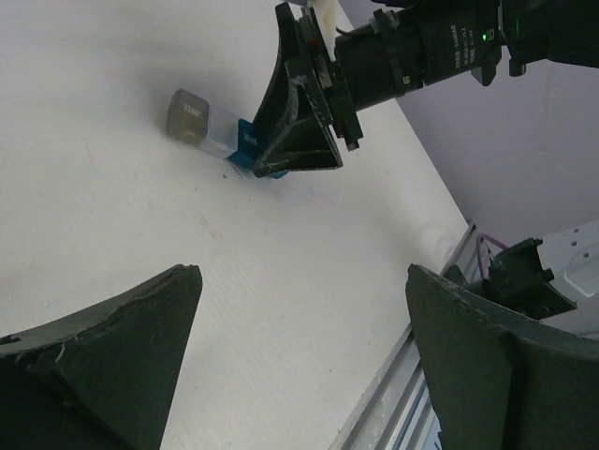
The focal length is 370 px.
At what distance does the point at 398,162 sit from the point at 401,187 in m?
0.05

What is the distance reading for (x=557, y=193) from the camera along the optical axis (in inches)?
25.63

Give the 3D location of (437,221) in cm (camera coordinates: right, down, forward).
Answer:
(22.8, -1.2, 60.6)

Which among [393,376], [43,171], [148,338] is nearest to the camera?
[148,338]

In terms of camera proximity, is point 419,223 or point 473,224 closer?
point 419,223

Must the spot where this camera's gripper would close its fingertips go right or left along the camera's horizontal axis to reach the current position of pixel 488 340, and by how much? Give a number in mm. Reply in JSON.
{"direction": "right", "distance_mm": 42}

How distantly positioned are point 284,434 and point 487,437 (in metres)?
0.21

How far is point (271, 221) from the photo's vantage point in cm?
33.8

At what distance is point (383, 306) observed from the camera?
0.41 meters

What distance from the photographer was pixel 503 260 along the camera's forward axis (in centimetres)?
44.1

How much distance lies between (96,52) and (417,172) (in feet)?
1.66

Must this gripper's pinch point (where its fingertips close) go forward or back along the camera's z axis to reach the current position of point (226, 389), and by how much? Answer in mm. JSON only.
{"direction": "forward", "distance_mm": 95}

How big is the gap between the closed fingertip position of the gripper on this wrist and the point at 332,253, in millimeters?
235

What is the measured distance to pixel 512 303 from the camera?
1.359ft

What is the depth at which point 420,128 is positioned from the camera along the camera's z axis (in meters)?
0.74

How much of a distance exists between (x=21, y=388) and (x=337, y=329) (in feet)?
0.99

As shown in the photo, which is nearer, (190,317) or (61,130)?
(190,317)

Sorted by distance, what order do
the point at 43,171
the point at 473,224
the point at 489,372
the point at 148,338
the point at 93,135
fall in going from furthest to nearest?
the point at 473,224, the point at 93,135, the point at 43,171, the point at 148,338, the point at 489,372

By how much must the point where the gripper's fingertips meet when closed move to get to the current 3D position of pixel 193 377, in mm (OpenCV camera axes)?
(-68, 76, 82)

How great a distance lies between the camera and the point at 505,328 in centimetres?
8.2

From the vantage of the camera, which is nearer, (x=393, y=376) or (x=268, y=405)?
(x=268, y=405)

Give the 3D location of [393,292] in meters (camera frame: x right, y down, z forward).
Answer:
(0.110, 0.075, 0.430)

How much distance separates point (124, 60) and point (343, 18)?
523 mm

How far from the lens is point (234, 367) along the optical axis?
0.25 metres

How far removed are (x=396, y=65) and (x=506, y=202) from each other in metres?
0.56

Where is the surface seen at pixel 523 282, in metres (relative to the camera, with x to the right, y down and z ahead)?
(0.248, 0.060, 0.402)

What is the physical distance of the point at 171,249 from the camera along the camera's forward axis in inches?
10.13
